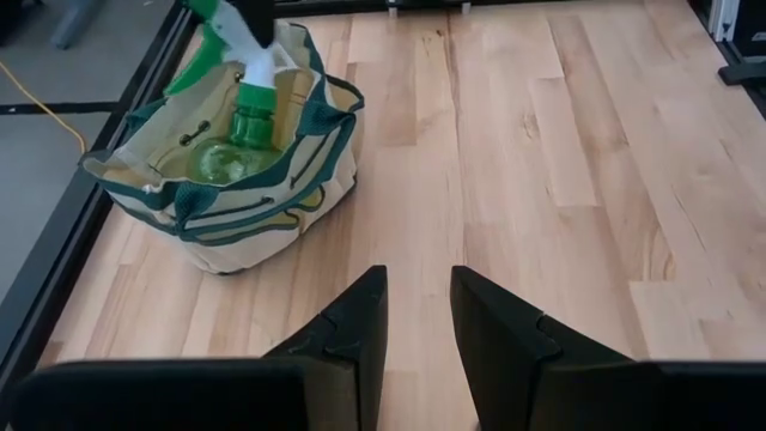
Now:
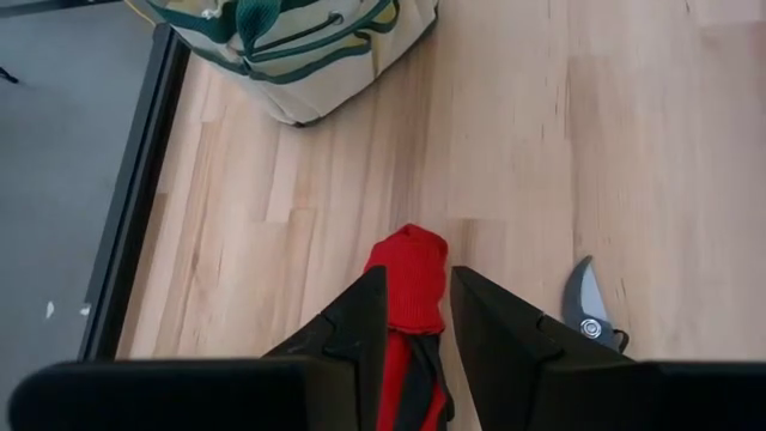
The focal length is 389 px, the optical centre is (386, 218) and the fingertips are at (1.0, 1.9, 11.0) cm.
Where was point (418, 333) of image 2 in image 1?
out of view
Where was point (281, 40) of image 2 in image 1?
[216, 212]
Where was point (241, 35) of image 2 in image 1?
[176, 208]
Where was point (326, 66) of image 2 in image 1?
[254, 235]
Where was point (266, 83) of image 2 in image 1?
[194, 244]
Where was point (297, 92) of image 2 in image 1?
[224, 252]
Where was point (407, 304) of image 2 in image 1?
out of view
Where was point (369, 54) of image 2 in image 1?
[296, 228]
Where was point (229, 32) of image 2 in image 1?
[165, 203]
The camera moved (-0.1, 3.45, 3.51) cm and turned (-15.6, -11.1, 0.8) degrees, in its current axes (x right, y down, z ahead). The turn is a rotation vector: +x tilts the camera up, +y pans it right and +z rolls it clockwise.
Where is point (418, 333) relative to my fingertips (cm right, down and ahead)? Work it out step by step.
Match in image 1: out of view, so can't triangulate
Depth by eye ≈ 23.8 cm
Right of the camera = (x - centre x) · depth / focal length = (418 - 386) · 23.8 / 389 = 2.0 cm
Down from the camera = (y - centre y) · depth / focal length = (333 - 218) · 23.8 / 389 = 7.0 cm
Offset = (right, down, depth) - fingertips = (2.0, 7.0, 23.8) - (1.0, 1.9, 11.0) = (1.0, 5.1, 12.8) cm
If I closed now, would that point be between the fingertips? no
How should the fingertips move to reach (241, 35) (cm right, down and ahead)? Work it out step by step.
Match in image 1: (176, 208)
Lens distortion: small
Without the rotation = (176, 208) rotated by (15.6, 11.1, -0.8) degrees = (258, 106)
Disparity in y = 106 - 35 = 71 px
Pixels from centre = 106 - 218 = -112 px
Depth = (focal length · move down - pixels from centre · move ahead) / disparity = (389 · 3.45 - (-112) · 3.51) / 71 = (1342.05 - (-393.12)) / 71 = 1735.17 / 71 = 24.4 cm
Right of the camera ≈ -9.2 cm
Down from the camera ≈ -11.6 cm
Offset = (right, down, depth) - fingertips = (-9.2, -11.6, 24.4) - (1.0, 1.9, 11.0) = (-10.2, -13.5, 13.4) cm
If I closed now, would that point be between the fingertips? no
